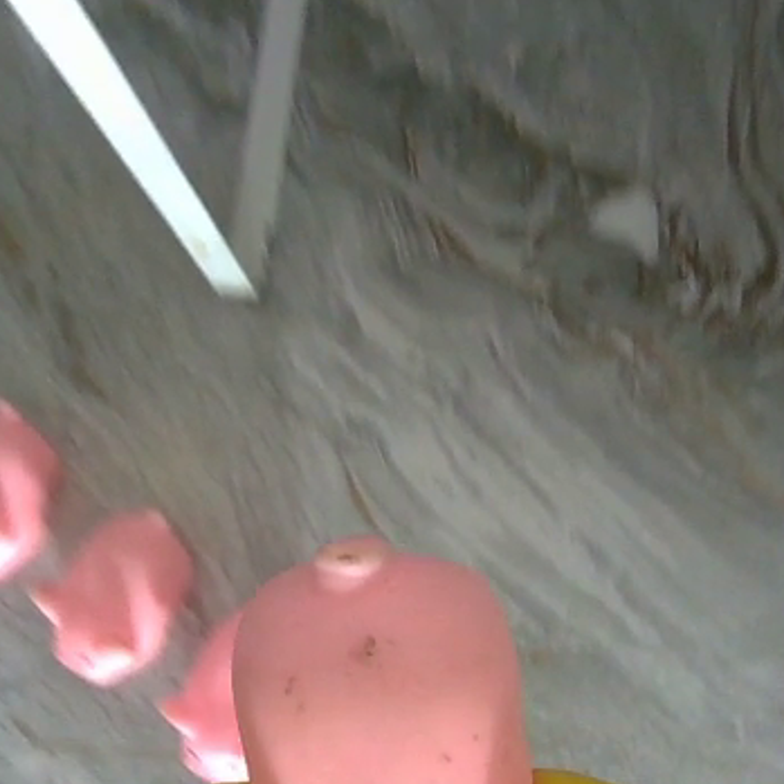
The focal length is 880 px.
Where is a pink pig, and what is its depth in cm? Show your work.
Pixel: (115, 603)
Edge pixels: (58, 658), (180, 541)
Size in pixels = sqrt((180 - 58)^2 + (658 - 541)^2) = 169 px
Actual size: about 4.4 cm
Distance = focal length * actual size / size in pixels = 880 * 4.4 / 169 = 22.9 cm
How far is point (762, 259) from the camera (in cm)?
24.8
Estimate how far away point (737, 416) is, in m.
0.242
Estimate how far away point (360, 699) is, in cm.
8.0
